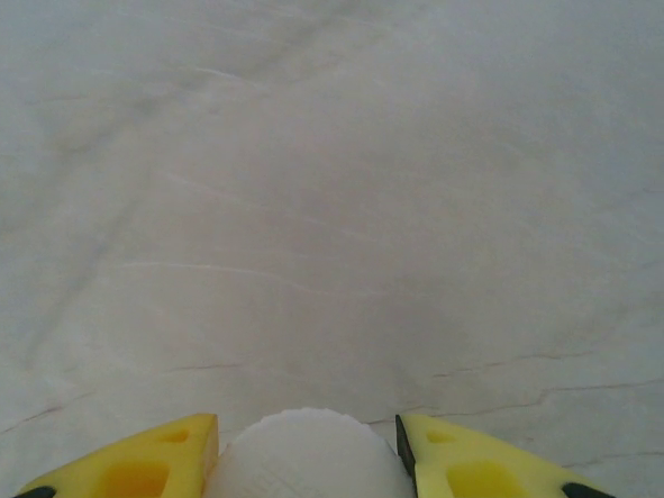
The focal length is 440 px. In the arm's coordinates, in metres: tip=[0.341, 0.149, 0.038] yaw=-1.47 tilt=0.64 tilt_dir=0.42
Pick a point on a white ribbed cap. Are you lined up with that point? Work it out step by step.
White ribbed cap: at (310, 483)
Going straight down, the gripper lands at: (306, 437)
Error right in the picture ~ 0.006 m
Error up in the picture ~ -0.002 m
Picture right, in the arm's axes = (cos(yaw), sin(yaw)) = (cos(-1.47), sin(-1.47)) = (0.101, -0.995)
Picture up, in the arm's axes = (-sin(yaw), cos(yaw)) = (0.995, 0.101)
Move = error right * picture right + error up * picture up = 0.006 * (0.101, -0.995) + (-0.002) * (0.995, 0.101) = (-0.001, -0.006) m
Goal = tip + move = (0.341, 0.149) + (-0.001, -0.006) = (0.340, 0.143) m
Distance to move = sqrt((-0.001)**2 + (-0.006)**2) = 0.006 m
Lined up (within 0.02 m)? 0.006 < 0.02, so yes
